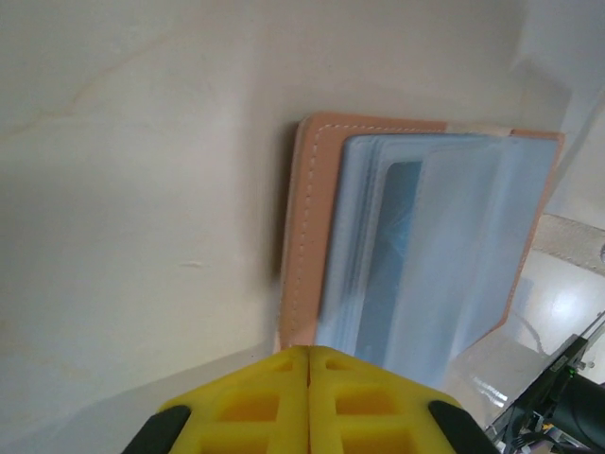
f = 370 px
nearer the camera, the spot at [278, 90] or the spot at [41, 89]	the spot at [41, 89]
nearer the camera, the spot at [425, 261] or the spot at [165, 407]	the spot at [165, 407]
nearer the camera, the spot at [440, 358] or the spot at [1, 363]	the spot at [1, 363]
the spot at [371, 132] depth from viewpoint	8.9 centimetres
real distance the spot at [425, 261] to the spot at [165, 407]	8.6 centimetres
